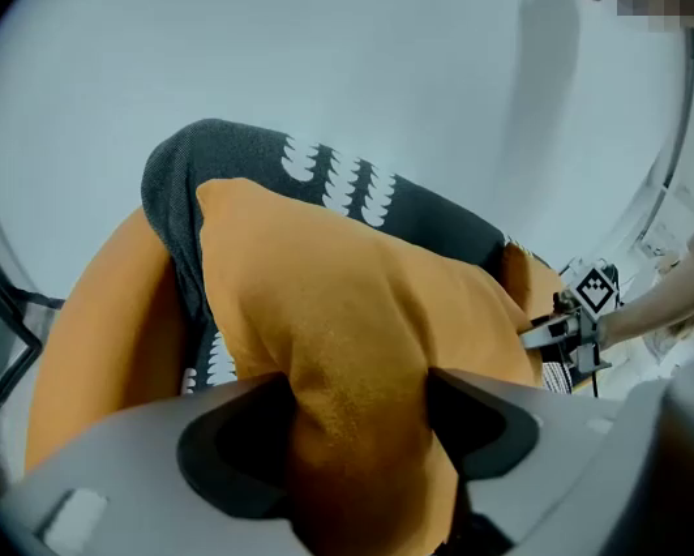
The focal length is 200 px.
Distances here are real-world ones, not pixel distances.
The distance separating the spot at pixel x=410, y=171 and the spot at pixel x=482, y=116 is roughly 188 mm.
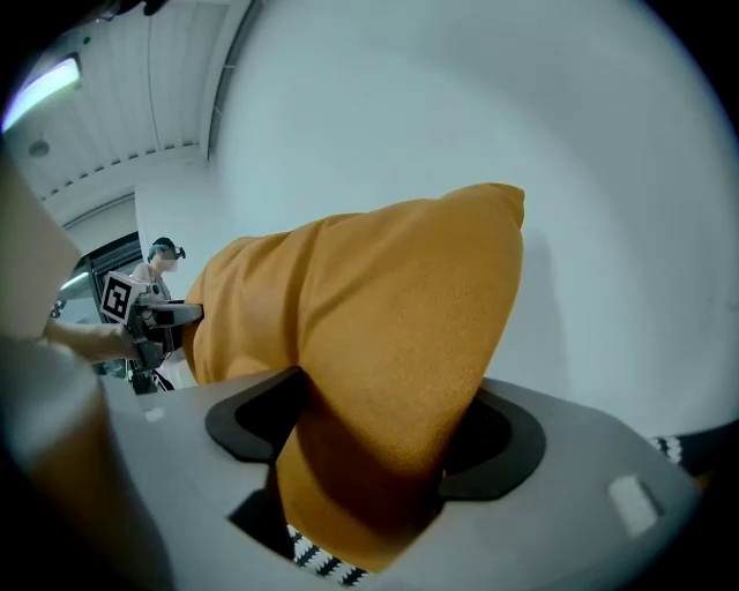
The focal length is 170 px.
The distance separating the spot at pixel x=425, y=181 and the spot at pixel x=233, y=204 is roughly 1511 mm.
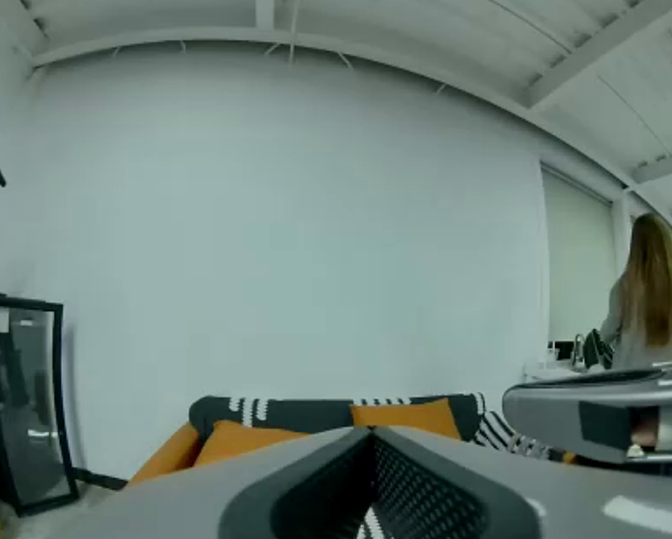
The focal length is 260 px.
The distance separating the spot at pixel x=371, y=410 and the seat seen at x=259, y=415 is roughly 543 mm.
